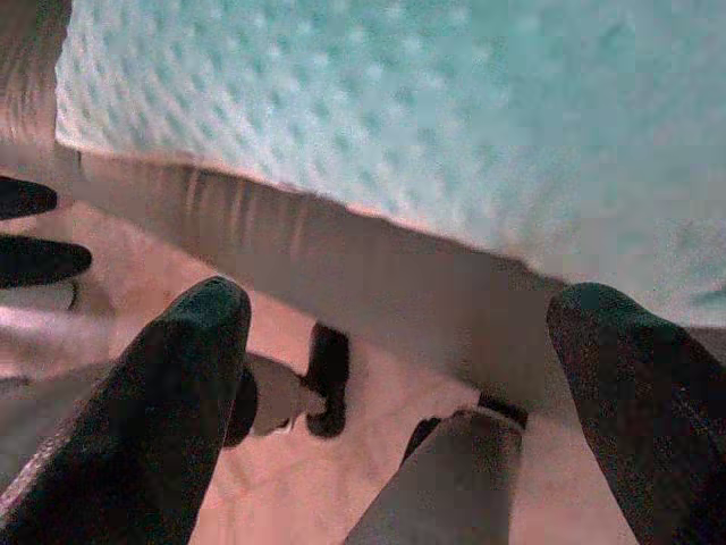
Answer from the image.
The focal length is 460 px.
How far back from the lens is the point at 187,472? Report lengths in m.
~0.07m.
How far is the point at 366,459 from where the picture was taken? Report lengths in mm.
~702mm.
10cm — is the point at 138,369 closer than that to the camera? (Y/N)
Y.
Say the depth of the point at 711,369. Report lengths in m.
~0.07m.
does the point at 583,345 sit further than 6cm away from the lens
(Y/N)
Y.
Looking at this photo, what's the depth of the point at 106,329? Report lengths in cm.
~94cm.
